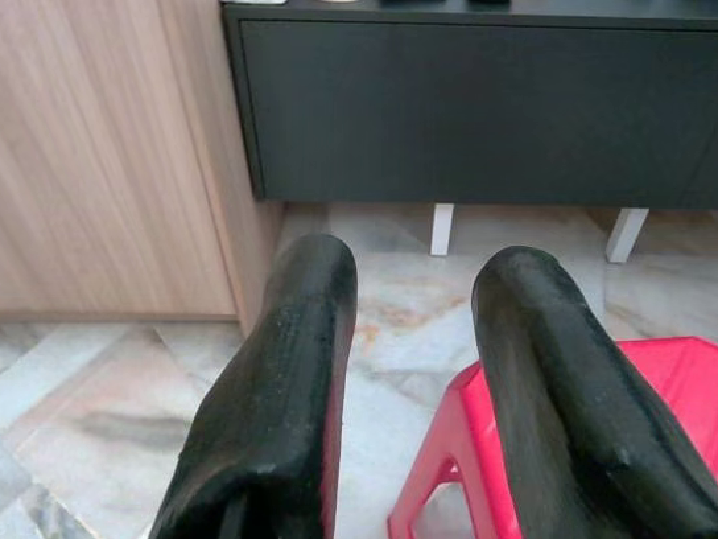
(1) depth of pixel (53, 75)
A: 661 millimetres B: 364 millimetres
Solution: A
(2) Does pixel (454, 122) sit beyond the 2000 millimetres mark from the camera?
A: Yes B: No
Solution: B
(3) Give me the range from the camera to pixel (120, 481).
A: 857 millimetres B: 1344 millimetres C: 2105 millimetres D: 547 millimetres
Solution: A
(4) Using depth, how far is pixel (246, 128) from pixel (263, 245)?
A: 957 millimetres B: 501 millimetres C: 262 millimetres
Solution: C
(5) Could you estimate how far pixel (709, 375) is from the camera?
A: 1321 millimetres B: 458 millimetres C: 2244 millimetres D: 778 millimetres
Solution: B
